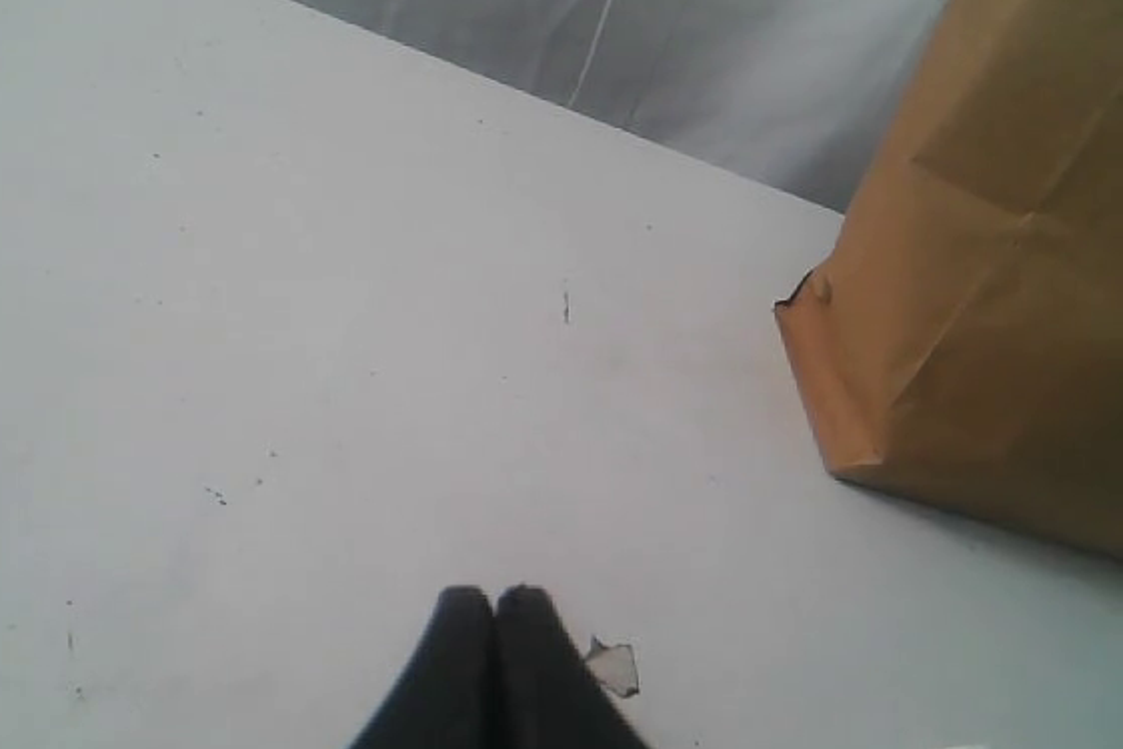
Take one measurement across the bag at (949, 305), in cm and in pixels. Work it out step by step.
Physical size ≈ 21.5 cm
Edge pixels: (949, 3), (949, 507)
Size in pixels = 507 - 3 = 504 px
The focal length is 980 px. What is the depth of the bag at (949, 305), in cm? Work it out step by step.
Distance from the camera = focal length · physical size / size in pixels = 980 · 21.5 / 504 = 41.8 cm
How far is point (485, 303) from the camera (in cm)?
45.8
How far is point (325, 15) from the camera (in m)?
0.66
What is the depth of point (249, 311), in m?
0.39
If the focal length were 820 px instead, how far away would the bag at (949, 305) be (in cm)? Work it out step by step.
Distance from the camera = focal length · physical size / size in pixels = 820 · 21.5 / 504 = 35.0 cm
